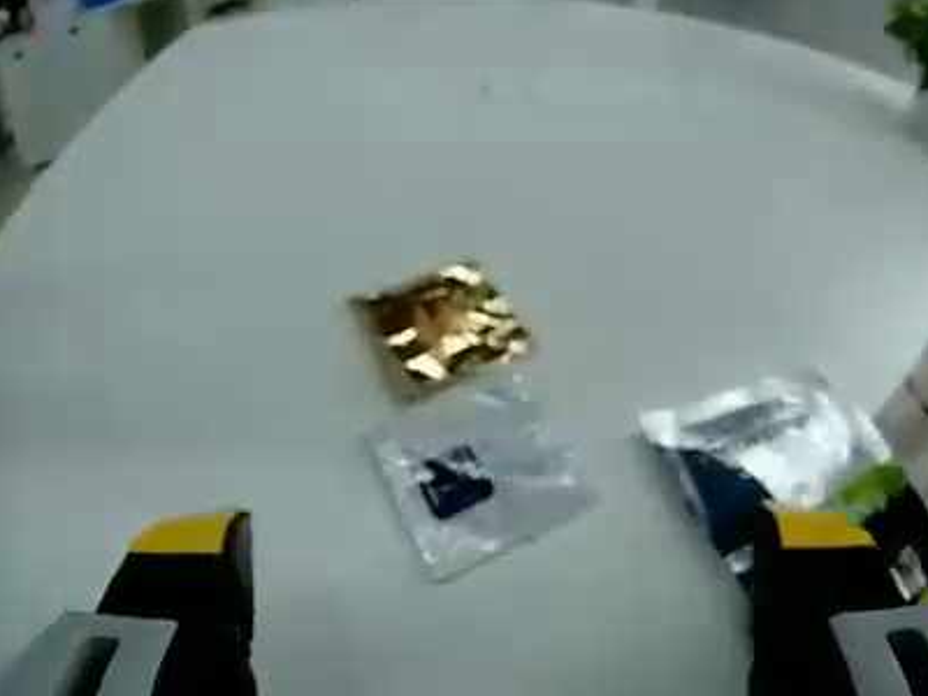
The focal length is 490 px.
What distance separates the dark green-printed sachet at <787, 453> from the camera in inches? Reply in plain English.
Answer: It's roughly 6.5 inches from the lens.
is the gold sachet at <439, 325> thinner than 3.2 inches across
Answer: yes
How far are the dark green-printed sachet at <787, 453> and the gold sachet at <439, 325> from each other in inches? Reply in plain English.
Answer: approx 6.2 inches
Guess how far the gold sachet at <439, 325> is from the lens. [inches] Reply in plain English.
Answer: 8.3 inches or so.
